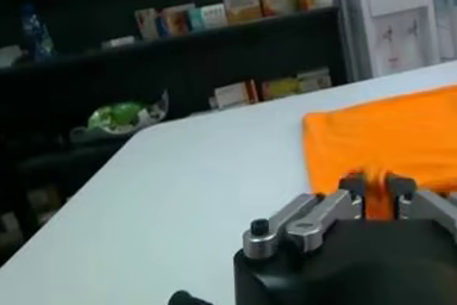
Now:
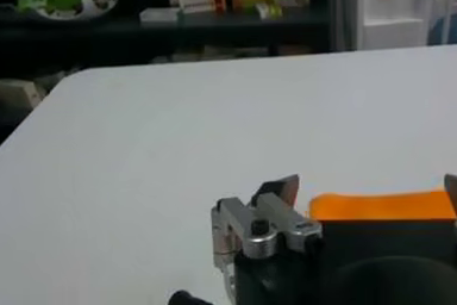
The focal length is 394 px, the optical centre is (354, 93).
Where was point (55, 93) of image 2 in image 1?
[132, 143]
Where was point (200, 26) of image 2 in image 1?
hidden
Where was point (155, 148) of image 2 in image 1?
[207, 157]
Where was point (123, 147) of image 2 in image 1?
[184, 160]
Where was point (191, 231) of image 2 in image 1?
[236, 190]
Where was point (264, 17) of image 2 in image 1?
hidden
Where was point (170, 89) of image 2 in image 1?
[215, 127]
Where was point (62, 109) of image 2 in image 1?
[138, 149]
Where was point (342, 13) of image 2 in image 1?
hidden
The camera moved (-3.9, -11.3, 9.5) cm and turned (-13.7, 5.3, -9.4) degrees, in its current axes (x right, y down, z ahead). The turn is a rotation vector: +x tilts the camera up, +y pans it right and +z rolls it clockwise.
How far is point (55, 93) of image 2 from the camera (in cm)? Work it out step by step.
In image 1: (132, 143)
Lens distortion: small
With the camera's turn undone = (132, 143) rotated by (13.7, -5.3, 9.4) degrees = (81, 6)
Parallax in y = 6 − 93 = -87 px
Pixels from centre = 6 − 93 = -87 px
Depth = (focal length × move down − pixels from centre × move ahead) / parallax = (394 × (-11.3) − (-87) × 9.5) / (-87) = (-4452.2 − (-826.5)) / (-87) = -3625.7 / (-87) = 41.7 cm
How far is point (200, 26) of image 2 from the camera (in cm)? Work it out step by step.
In image 1: hidden, so can't triangulate
Depth by eye ≈ 142.5 cm
